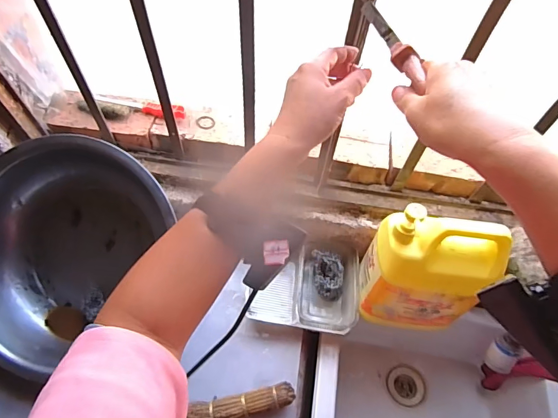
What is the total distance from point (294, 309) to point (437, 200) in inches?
13.39

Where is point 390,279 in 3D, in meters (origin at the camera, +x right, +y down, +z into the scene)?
(0.179, 0.114, 0.676)

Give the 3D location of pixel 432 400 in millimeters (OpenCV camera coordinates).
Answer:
(341, 430, 941)

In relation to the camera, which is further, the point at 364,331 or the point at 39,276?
the point at 364,331

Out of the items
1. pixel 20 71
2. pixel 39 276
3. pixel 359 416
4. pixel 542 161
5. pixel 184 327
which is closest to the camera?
pixel 542 161

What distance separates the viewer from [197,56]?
837 mm

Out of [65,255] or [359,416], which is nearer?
[65,255]

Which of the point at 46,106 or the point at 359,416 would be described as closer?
the point at 46,106

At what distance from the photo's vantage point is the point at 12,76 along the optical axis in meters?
0.708

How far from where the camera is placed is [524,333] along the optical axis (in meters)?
0.296

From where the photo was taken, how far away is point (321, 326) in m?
0.793

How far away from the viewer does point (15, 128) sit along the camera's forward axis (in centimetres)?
72.0

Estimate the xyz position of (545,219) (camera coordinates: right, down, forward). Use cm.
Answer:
(16.9, 0.7, 27.3)

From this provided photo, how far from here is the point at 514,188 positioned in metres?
0.280

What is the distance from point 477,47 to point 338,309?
51.8cm

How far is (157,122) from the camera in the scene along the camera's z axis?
80.2 cm

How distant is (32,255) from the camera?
772mm

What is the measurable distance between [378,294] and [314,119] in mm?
467

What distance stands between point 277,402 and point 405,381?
1.306 ft

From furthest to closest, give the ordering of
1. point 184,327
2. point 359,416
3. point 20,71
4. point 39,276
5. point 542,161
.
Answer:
point 359,416 > point 39,276 > point 20,71 > point 184,327 > point 542,161

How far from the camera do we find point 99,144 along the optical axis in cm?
66.6

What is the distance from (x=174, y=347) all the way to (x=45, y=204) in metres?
0.583

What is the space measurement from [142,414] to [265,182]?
0.684ft
